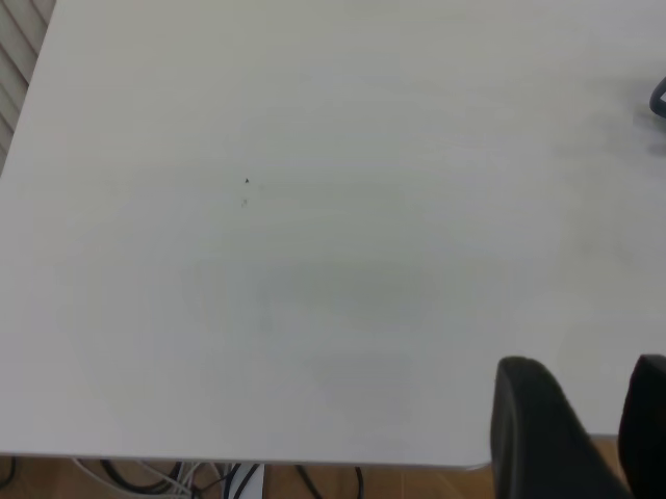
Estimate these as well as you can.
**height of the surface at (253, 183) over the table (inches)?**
0 inches

